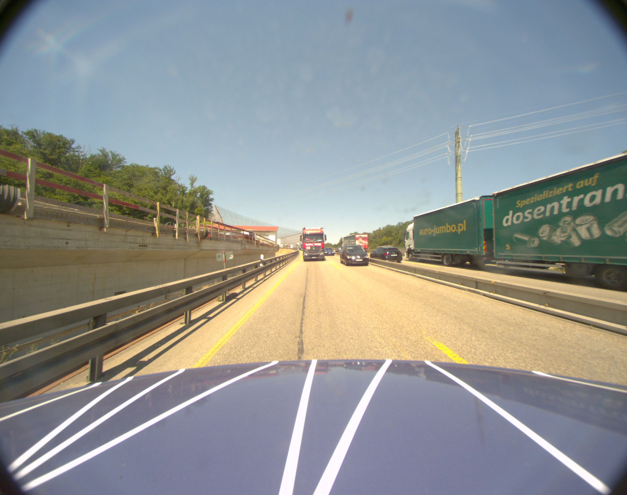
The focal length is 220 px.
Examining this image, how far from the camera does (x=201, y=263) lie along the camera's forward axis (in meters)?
17.5

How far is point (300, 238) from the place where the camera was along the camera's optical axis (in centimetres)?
2501

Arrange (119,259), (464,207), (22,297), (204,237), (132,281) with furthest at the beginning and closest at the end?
(204,237)
(464,207)
(132,281)
(119,259)
(22,297)

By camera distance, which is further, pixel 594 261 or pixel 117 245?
pixel 117 245

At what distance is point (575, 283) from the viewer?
8.53m

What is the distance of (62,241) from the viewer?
6651mm

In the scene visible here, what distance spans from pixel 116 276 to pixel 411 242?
20417 mm

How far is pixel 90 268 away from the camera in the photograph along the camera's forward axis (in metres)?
8.57

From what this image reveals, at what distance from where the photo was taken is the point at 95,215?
755 cm

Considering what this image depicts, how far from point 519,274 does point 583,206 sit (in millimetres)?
5106

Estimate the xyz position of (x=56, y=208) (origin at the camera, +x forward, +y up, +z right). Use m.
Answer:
(6.35, 1.19, -7.46)

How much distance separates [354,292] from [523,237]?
7734 mm

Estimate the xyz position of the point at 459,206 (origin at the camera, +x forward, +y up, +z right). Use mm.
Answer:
(13268, 2625, 8695)

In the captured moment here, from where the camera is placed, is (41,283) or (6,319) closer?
(6,319)

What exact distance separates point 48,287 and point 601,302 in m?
16.5

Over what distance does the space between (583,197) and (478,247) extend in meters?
4.95

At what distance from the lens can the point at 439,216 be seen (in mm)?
15384

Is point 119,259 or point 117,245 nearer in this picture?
point 117,245

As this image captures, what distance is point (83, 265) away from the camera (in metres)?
8.05

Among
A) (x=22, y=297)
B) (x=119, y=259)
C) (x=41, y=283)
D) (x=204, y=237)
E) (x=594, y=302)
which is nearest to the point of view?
(x=594, y=302)

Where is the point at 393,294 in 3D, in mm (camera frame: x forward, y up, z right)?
(7649, -1526, 2747)

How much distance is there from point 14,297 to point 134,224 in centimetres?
404

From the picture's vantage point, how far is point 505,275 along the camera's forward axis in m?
10.9
